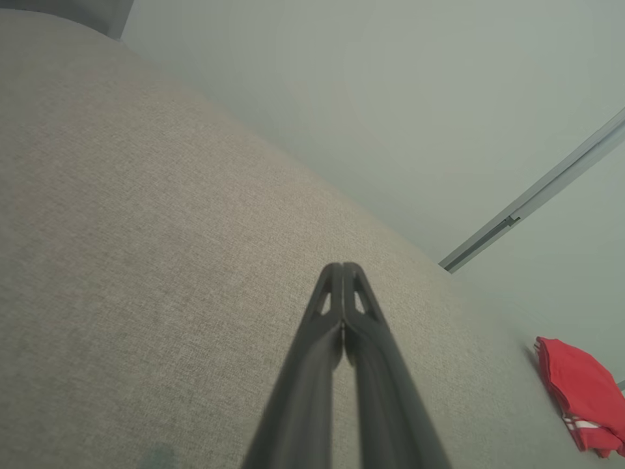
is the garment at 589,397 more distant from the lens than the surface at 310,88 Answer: no
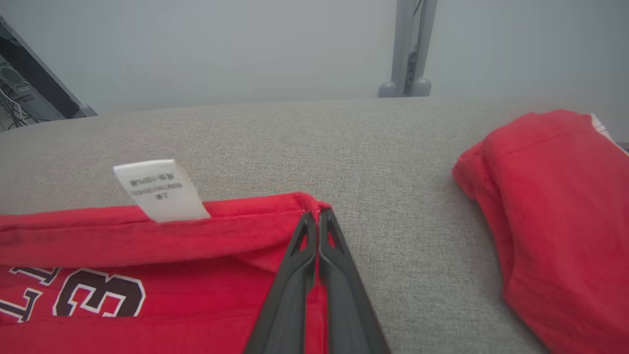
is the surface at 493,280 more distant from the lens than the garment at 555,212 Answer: yes
